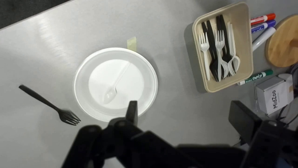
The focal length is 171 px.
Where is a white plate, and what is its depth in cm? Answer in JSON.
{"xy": [136, 90], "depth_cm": 49.5}
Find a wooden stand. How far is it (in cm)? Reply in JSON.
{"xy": [282, 44], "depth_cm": 51.6}
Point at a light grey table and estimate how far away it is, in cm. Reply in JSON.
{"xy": [169, 53], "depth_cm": 47.4}
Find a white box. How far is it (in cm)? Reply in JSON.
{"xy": [272, 95], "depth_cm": 56.1}
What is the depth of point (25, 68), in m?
0.42
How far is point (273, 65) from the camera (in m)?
0.55
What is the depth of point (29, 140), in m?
0.50
